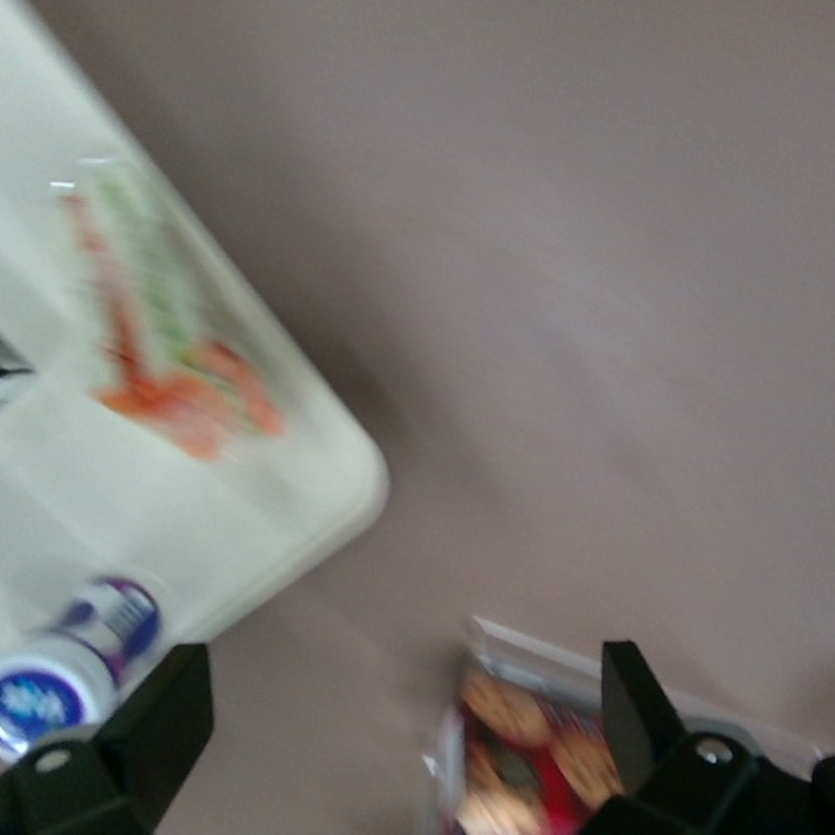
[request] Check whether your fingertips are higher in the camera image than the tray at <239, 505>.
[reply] no
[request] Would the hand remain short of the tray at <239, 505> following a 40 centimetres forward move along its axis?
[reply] no
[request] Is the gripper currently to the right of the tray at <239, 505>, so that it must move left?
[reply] yes
